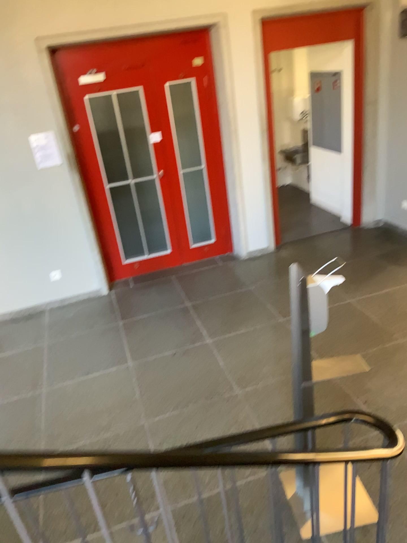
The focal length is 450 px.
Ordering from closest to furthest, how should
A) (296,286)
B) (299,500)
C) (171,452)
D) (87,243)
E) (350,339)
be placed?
1. (171,452)
2. (296,286)
3. (299,500)
4. (350,339)
5. (87,243)

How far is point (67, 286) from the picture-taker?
4.73 metres

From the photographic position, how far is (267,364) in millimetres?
3395

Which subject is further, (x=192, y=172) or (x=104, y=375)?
(x=192, y=172)

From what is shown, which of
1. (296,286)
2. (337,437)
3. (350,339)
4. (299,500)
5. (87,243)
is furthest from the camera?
(87,243)

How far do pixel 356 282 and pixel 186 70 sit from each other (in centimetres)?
266

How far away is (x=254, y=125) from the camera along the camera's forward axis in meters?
4.63

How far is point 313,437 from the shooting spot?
2.67 metres

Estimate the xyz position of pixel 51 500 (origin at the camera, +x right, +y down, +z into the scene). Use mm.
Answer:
(-832, 1288, 2477)

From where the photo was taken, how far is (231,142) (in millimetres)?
4680

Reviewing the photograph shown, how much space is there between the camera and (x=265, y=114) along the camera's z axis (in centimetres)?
466

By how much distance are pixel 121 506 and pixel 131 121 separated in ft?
11.2

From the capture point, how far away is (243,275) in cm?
481

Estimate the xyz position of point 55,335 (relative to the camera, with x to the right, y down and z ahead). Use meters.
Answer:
(-1.37, 0.65, 4.21)

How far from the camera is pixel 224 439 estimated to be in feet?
3.93

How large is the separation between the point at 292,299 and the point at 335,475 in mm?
1008

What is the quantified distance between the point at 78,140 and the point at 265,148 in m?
1.91

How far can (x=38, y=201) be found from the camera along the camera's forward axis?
433 centimetres

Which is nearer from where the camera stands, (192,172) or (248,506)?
(248,506)

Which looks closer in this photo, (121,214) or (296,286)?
(296,286)

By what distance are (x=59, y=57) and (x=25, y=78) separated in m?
0.40

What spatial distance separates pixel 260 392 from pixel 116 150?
9.22 ft

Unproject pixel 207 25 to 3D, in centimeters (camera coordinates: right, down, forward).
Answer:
(5, -225, 424)
